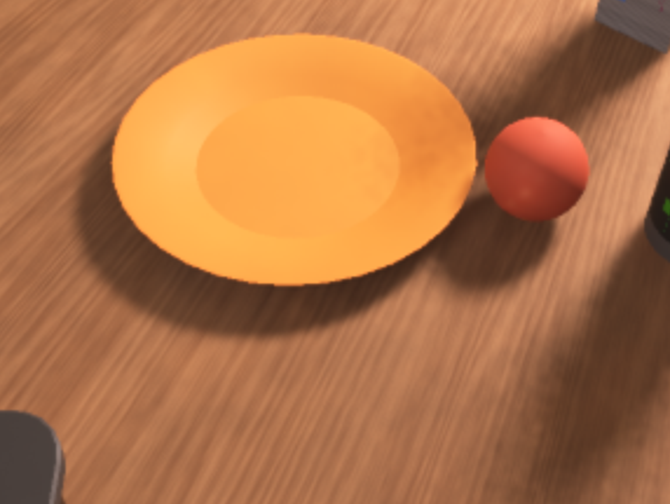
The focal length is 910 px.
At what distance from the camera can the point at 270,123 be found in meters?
0.648

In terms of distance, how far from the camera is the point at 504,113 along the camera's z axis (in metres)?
0.661

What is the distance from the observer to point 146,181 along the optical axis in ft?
1.952

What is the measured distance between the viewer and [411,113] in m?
0.644

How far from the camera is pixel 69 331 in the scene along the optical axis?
54.1 centimetres

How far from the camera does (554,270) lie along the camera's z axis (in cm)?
56.7

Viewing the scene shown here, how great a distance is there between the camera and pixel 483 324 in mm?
541

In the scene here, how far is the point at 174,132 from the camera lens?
2.073 feet

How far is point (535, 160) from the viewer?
21.44 inches
